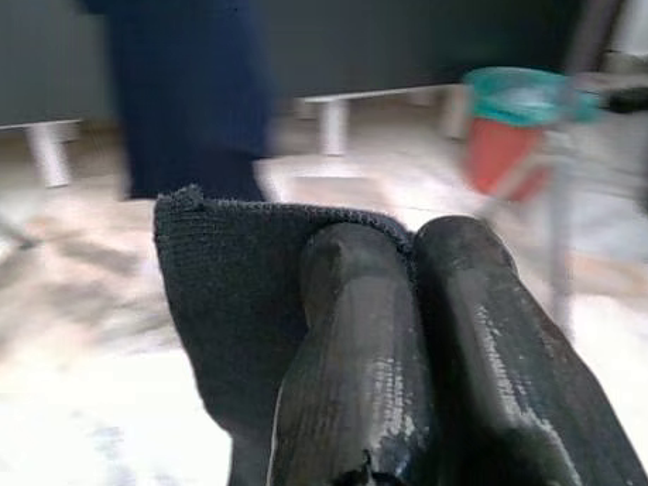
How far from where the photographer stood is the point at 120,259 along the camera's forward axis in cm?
122.0

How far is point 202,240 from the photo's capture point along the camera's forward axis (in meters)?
0.10

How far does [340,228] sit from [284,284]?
16 mm

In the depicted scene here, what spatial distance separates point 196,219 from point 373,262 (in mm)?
36

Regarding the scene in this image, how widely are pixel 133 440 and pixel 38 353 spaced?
0.896 ft

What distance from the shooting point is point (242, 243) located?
0.10 metres

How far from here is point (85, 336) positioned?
3.412 feet

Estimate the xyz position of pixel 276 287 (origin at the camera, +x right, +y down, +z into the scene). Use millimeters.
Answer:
(-9, 8, 104)

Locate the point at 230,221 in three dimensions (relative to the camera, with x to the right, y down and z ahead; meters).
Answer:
(-0.017, -0.004, 0.101)

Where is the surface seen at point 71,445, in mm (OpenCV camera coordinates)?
(-396, 317, 869)

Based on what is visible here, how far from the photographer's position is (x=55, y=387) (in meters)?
0.95

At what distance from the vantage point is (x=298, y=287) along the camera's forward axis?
0.339 ft

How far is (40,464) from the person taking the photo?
0.84 meters

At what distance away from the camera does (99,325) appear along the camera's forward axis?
1066mm

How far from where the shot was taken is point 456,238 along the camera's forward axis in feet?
0.30
